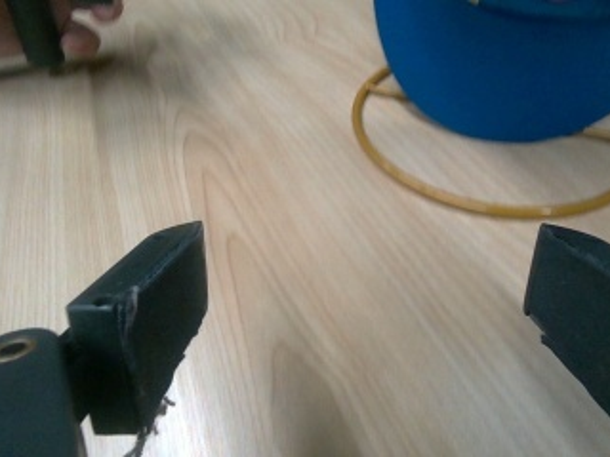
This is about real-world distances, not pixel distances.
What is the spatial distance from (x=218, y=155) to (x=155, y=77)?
0.355 feet

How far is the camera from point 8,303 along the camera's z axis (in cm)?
17.1

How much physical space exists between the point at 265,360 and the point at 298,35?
26.4cm

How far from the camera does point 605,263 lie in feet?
0.238

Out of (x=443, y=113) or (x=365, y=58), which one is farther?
(x=365, y=58)

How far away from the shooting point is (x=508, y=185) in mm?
194

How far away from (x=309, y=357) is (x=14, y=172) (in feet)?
0.639

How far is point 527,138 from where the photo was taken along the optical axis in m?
0.210

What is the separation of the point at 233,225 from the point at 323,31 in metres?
0.206

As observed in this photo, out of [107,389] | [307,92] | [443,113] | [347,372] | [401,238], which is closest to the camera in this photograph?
[107,389]

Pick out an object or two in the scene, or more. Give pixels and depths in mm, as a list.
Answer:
- cap (532, 65): 181 mm

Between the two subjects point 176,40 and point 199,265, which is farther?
point 176,40

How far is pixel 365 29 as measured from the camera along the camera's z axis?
32.0 cm

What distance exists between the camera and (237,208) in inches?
7.80

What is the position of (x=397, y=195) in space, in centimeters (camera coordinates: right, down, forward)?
(4.4, -1.6, 19.6)

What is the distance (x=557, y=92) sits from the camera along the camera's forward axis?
18.9cm

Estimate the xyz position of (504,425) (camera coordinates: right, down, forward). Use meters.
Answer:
(0.062, 0.062, 0.125)

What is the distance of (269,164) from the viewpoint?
218 millimetres
